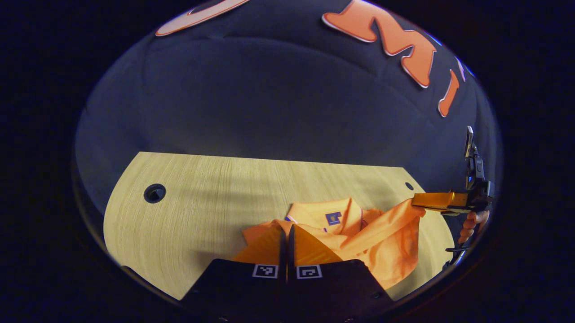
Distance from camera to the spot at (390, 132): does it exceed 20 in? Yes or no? no
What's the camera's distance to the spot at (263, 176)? 0.312 m
